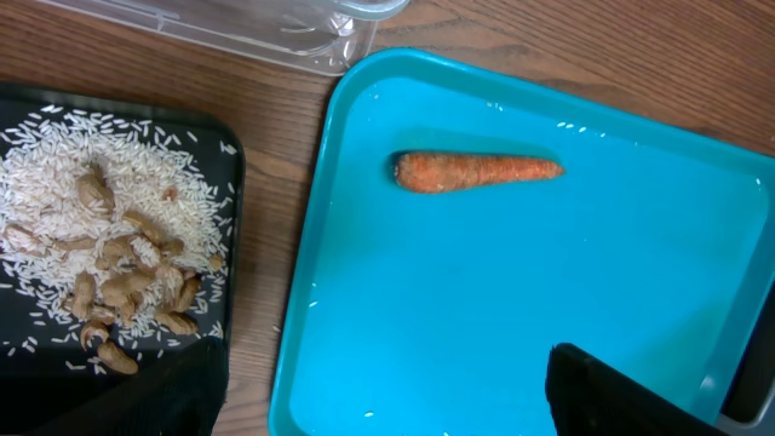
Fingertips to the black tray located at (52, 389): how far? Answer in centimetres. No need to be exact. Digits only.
28

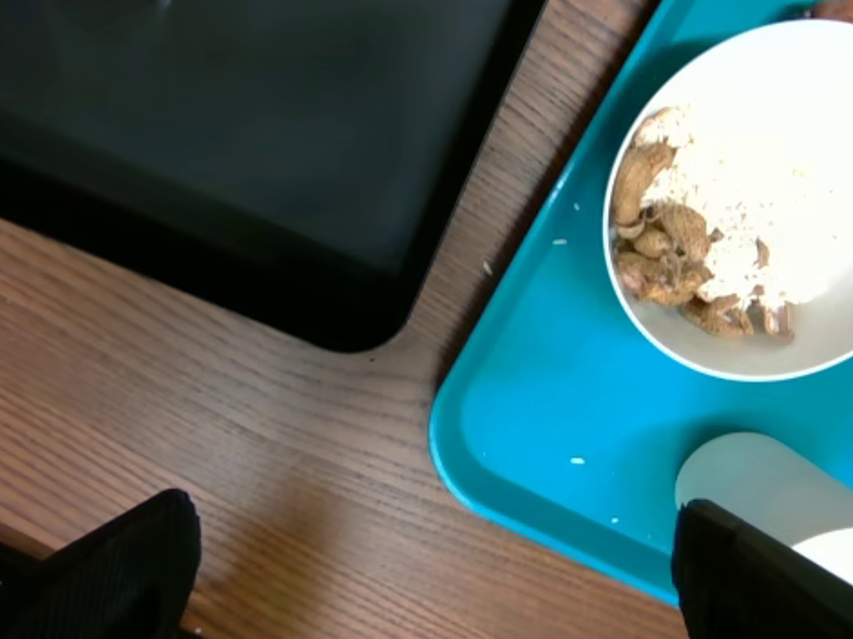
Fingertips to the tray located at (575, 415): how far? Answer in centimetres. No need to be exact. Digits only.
18

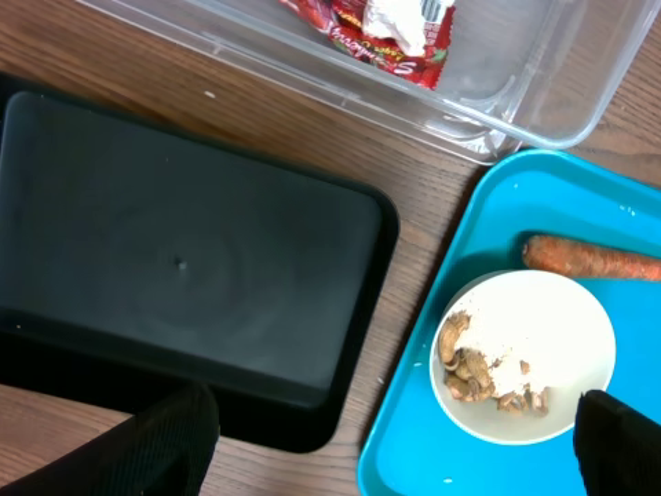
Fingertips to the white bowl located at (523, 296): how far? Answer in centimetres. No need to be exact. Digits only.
22

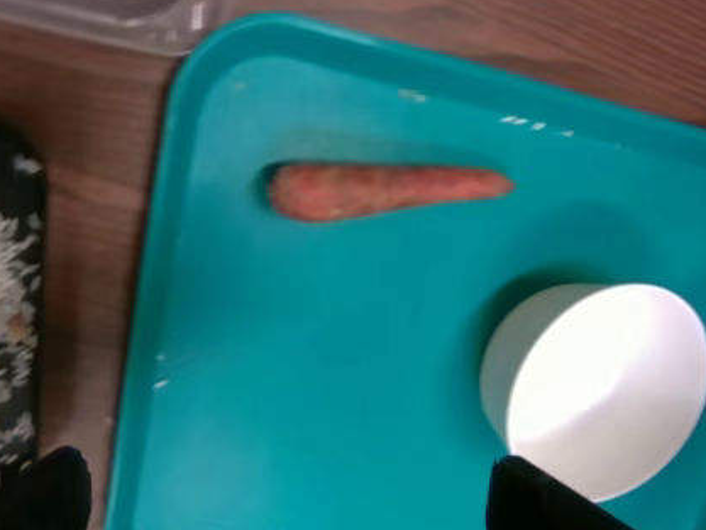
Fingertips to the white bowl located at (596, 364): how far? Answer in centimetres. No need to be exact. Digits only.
30

